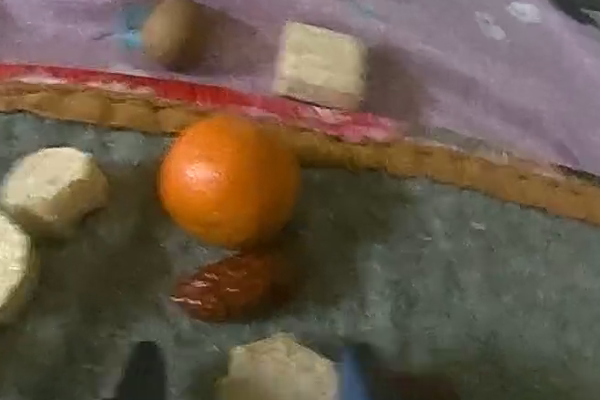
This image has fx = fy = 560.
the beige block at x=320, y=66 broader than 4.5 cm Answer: No.
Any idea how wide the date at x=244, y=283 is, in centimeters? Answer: About 1.6 cm.
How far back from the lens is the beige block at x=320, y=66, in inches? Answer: About 7.2 in.
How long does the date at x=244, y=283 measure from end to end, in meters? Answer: About 0.032 m.
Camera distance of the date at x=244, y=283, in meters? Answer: About 0.142 m.
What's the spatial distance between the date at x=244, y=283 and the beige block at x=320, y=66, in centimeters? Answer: About 8.3 cm.
